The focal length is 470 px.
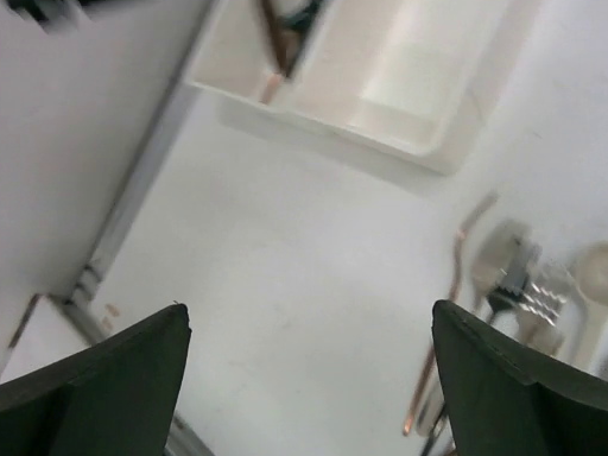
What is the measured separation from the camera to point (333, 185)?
0.475 meters

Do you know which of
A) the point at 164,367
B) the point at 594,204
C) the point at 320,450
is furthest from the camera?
the point at 320,450

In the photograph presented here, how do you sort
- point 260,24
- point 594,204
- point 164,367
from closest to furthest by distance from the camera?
point 164,367 < point 594,204 < point 260,24

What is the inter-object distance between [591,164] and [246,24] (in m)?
0.362

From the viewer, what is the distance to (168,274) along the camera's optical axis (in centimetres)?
57.2

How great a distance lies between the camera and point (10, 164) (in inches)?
24.01

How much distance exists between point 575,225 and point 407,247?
136mm

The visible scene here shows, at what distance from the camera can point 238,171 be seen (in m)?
0.547

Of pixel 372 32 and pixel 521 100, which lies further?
pixel 372 32

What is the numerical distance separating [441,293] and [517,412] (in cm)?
32.6

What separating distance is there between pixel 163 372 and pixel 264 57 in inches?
18.72

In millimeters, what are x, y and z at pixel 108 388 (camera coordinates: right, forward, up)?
(-39, 94, -32)

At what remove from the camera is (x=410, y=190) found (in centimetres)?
43.0

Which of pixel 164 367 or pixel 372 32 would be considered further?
pixel 372 32

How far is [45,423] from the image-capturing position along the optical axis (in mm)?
74

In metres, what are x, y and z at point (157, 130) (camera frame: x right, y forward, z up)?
(-0.205, 0.675, 0.137)

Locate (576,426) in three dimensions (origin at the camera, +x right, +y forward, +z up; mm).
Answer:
(36, 59, -26)

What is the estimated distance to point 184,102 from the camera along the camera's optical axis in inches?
25.56

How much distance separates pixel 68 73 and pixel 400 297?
0.508m

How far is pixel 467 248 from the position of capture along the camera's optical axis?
0.389 meters

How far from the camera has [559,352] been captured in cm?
33.5

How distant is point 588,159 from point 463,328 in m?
0.315

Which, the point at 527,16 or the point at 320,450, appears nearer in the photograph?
the point at 527,16
